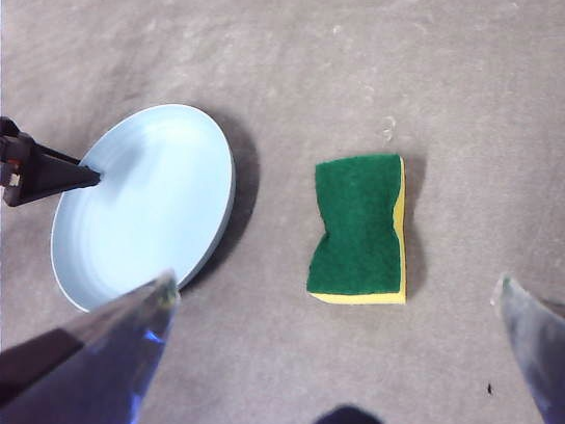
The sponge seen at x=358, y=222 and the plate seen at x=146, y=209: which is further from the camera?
the plate
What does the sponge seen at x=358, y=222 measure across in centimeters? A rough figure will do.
approx. 6 cm
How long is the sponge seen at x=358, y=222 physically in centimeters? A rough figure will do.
approx. 10 cm
